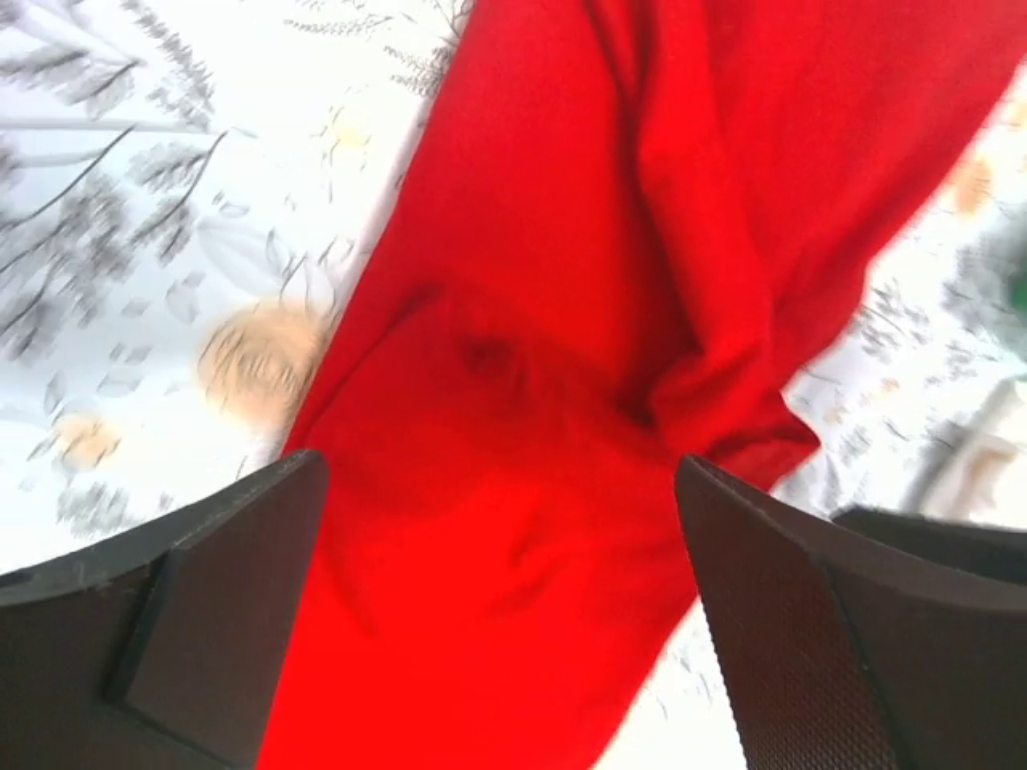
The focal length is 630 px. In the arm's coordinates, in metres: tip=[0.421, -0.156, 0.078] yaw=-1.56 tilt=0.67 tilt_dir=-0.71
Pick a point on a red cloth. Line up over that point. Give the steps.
Red cloth: pixel (653, 191)
Going straight down, the gripper lands at: (412, 385)
Offset right in the image ≈ 0.078 m
Offset up in the image ≈ 0.056 m
Image right, in the arm's axes = (cos(yaw), sin(yaw)) = (cos(-1.56), sin(-1.56)) = (0.011, -1.000)
Image up, in the arm's axes = (-sin(yaw), cos(yaw)) = (1.000, 0.011)
Move = offset right × image right + offset up × image up = 0.078 × (0.011, -1.000) + 0.056 × (1.000, 0.011) = (0.057, -0.077) m
Goal = tip + move = (0.421, -0.156) + (0.057, -0.077) = (0.478, -0.233) m
Length of the move = √(0.057² + (-0.077)²) = 0.096 m
Lined up before moving (within 0.02 m)? 0.096 ≥ 0.02, so no
